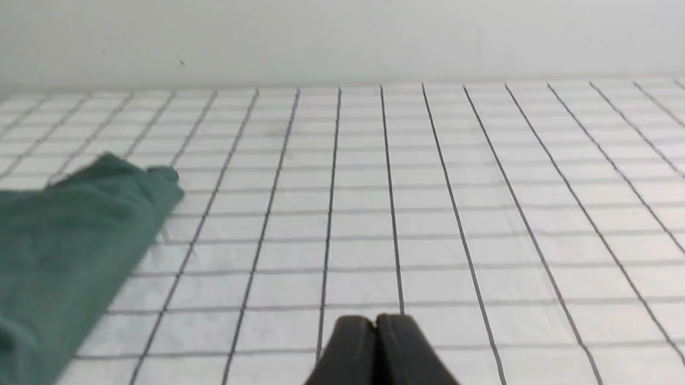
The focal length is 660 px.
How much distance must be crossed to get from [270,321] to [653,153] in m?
0.393

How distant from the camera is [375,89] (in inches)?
29.93

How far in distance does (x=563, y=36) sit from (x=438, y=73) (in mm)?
145

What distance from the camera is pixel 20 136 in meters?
0.669

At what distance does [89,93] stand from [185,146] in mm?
211

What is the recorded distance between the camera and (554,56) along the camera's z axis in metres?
0.765

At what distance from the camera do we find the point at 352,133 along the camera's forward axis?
65.4 centimetres

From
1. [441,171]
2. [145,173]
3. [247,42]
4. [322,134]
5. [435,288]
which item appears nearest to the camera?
[435,288]

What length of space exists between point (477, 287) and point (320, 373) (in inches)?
13.66

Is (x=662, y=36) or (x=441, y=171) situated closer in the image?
(x=441, y=171)

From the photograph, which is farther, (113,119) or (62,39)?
(62,39)

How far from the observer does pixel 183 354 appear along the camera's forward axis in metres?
0.376

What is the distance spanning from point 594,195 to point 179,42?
48.5 centimetres

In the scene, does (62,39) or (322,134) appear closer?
(322,134)

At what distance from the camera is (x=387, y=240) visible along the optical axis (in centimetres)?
47.6

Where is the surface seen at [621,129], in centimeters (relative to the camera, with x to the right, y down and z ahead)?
(27.1, -6.1, 64.2)

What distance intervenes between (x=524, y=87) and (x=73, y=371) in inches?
22.30

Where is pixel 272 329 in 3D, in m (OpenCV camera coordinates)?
(-0.041, 0.081, 0.392)

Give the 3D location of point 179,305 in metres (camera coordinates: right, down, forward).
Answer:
(-0.101, 0.071, 0.416)

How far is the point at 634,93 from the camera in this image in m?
0.723

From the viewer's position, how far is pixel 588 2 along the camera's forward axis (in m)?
0.730

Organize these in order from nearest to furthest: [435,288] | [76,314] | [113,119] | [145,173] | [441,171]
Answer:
1. [76,314]
2. [435,288]
3. [145,173]
4. [441,171]
5. [113,119]

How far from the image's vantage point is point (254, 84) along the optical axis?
2.571 feet
